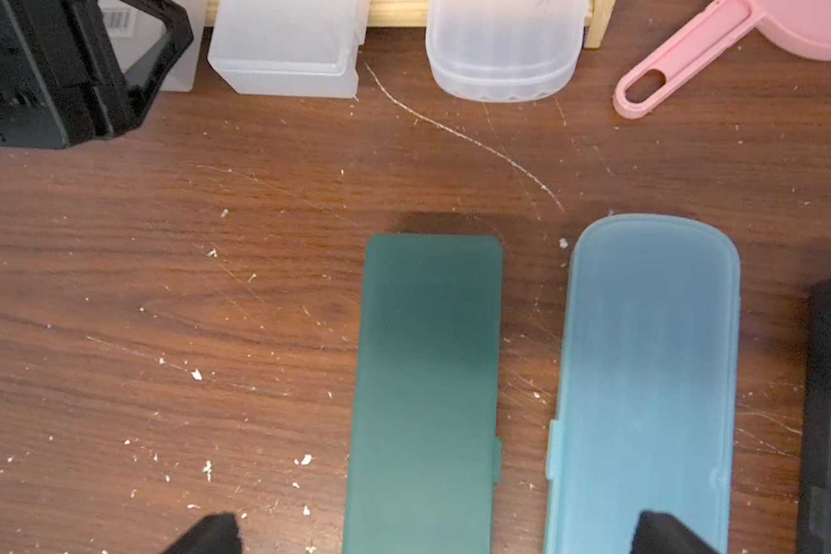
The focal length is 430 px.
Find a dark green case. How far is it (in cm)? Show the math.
Location: (424, 409)
Edges: (350, 452), (499, 463)
Apparent span = √((499 - 350)² + (463 - 452)²) = 149 px
Physical span ≈ 7.3 cm
Distance = focal length · physical span / apparent span = 430 · 7.3 / 149 = 21.1 cm
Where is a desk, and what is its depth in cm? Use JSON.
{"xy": [53, 310], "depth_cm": 28.1}
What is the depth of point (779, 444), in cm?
20.6
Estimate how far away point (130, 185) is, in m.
0.287
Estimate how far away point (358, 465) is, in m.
0.212
